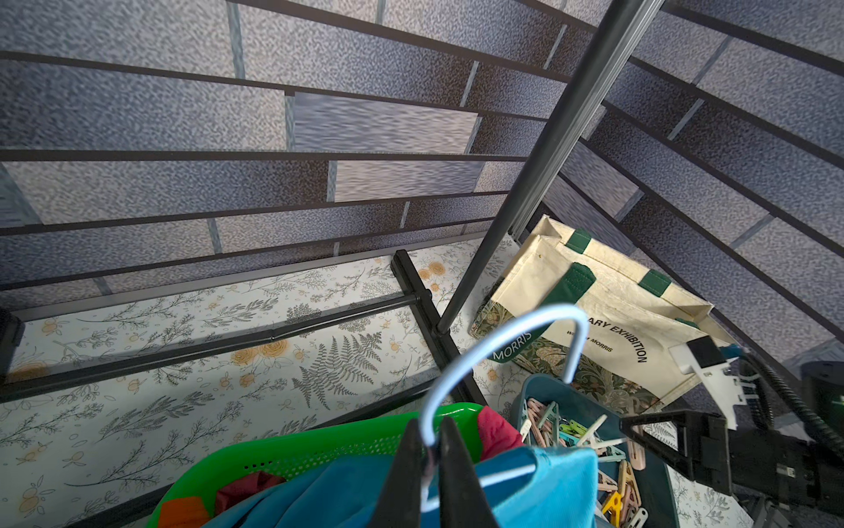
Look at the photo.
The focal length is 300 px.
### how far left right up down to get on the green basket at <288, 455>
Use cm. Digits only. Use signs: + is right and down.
-14.5, 22.1

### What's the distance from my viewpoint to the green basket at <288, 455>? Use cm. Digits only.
31.1

